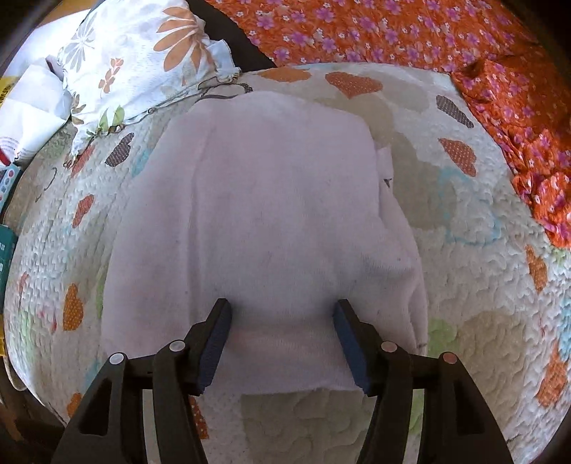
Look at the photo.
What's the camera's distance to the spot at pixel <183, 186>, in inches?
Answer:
5.4 in.
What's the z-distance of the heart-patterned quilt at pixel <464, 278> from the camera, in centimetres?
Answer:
13.7 cm, roughly.
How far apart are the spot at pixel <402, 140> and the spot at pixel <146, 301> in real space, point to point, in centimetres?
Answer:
approx 27.5 cm
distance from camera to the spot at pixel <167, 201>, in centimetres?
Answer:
The depth is 13.4 cm.
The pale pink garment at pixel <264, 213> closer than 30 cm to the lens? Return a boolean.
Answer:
true
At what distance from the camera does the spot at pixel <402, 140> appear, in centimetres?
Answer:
The spot at pixel <402, 140> sits about 19.7 cm away.
